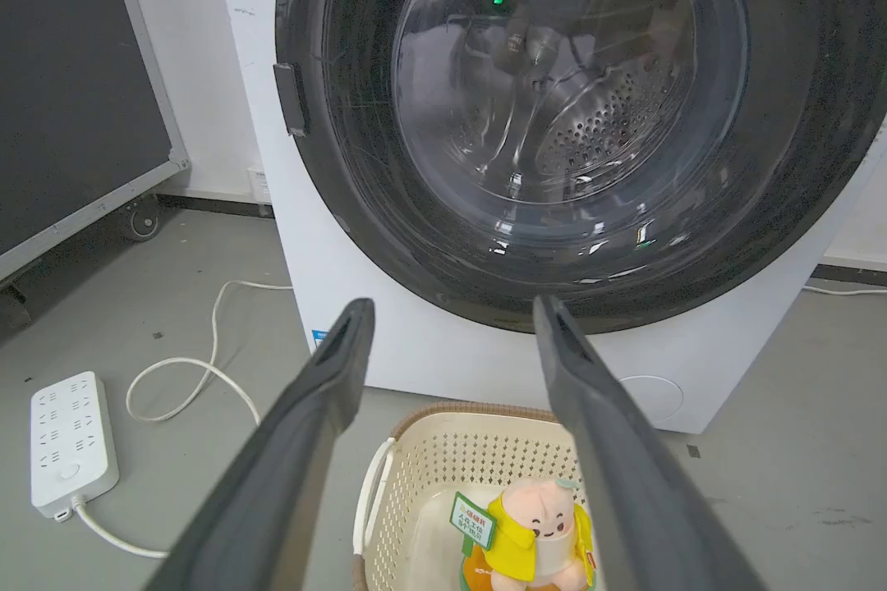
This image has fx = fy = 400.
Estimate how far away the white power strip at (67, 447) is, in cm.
54.0
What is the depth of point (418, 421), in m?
0.463
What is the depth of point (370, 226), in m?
0.424
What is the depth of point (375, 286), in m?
0.515
